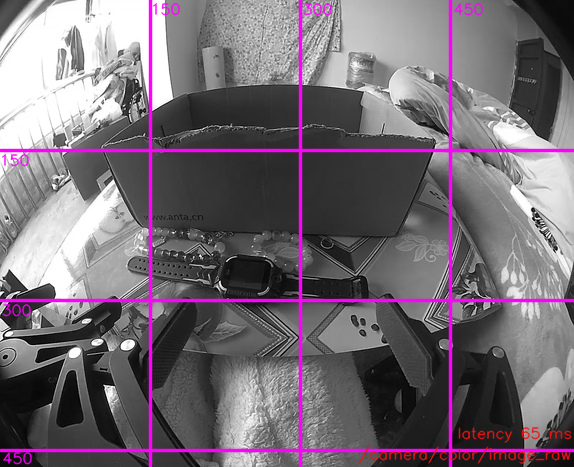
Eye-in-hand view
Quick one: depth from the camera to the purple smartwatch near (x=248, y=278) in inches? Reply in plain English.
The depth is 6.7 in.
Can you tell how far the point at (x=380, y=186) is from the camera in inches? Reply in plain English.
6.8 in.
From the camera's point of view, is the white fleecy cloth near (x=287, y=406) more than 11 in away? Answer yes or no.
No
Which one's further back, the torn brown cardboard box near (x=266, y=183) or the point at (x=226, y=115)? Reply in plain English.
The point at (x=226, y=115) lies farther out.
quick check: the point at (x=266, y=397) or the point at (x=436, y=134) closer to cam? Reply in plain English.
The point at (x=266, y=397), I think.
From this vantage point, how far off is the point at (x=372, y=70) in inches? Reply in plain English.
The point at (x=372, y=70) sits about 56.1 in away.
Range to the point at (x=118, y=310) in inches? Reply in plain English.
That's 5.0 in.
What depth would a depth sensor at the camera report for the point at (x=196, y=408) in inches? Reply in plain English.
Approximately 5.2 in.
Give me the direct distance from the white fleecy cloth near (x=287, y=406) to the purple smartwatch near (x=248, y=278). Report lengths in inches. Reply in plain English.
I get 4.1 in.
